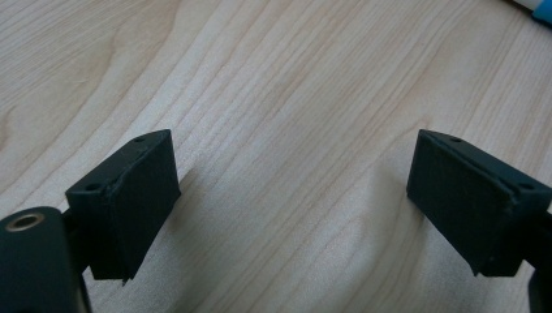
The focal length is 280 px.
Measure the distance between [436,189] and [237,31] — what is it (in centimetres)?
10.4

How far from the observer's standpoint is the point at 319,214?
0.318 ft

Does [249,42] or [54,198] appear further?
[249,42]

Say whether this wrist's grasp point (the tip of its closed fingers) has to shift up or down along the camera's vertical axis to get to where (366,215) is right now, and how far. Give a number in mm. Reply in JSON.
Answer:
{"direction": "down", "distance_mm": 25}

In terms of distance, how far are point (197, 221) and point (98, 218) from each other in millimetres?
44

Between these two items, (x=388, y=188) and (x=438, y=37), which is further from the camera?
(x=438, y=37)

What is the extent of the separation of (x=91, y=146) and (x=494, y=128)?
0.513ft

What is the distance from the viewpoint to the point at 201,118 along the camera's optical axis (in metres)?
0.112

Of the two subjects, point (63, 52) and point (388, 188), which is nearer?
point (388, 188)

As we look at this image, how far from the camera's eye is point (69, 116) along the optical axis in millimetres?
112

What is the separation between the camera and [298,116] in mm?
112

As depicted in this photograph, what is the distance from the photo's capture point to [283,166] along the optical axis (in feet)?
0.341

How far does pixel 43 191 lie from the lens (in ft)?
0.329

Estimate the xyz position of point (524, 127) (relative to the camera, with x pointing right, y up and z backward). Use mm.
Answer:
(98, 12, -111)

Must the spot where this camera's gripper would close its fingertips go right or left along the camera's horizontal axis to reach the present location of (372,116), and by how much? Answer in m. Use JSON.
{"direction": "right", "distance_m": 0.034}

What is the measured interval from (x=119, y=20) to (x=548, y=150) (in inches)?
7.47

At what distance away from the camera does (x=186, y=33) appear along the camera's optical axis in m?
0.128

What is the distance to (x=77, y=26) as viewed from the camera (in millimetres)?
130

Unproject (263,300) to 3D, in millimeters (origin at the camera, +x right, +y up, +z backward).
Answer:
(-4, -44, -87)

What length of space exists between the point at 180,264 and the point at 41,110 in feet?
0.283

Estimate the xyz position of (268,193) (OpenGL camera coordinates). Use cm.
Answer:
(-0.3, -1.3, -10.0)

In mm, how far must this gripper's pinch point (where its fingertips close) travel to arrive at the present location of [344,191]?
27

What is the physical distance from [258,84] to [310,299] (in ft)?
0.270

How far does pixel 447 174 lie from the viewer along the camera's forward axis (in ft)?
0.232

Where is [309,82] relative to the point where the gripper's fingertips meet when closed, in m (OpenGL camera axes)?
(0.009, 0.026, -0.010)
